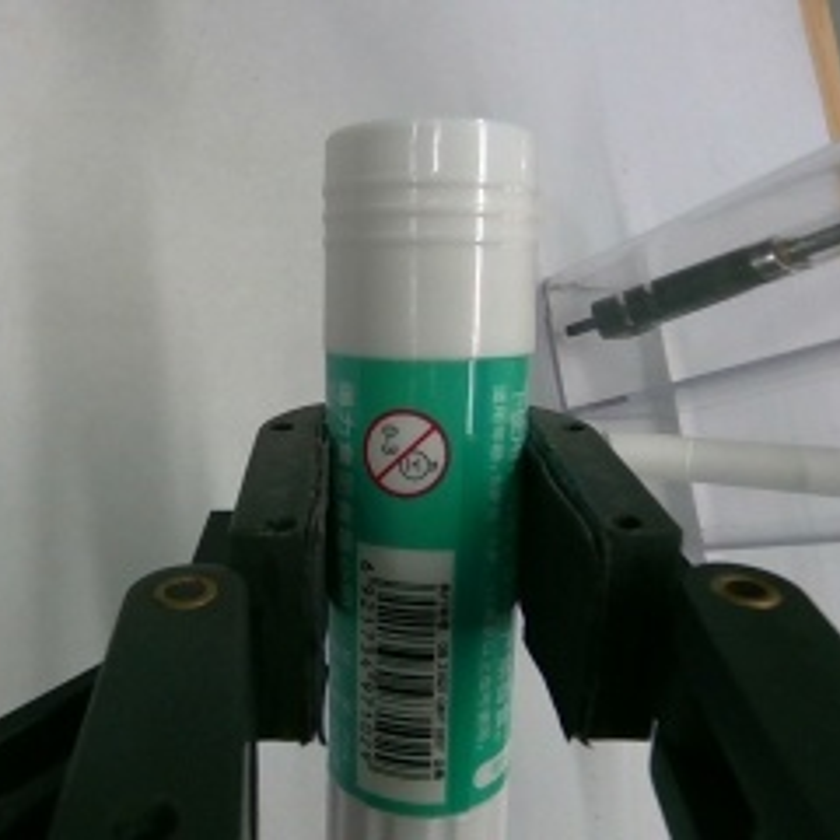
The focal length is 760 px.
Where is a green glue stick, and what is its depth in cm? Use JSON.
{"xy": [432, 183], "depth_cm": 7.7}
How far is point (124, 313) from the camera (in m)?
0.157
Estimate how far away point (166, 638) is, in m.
0.062
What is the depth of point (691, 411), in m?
0.191
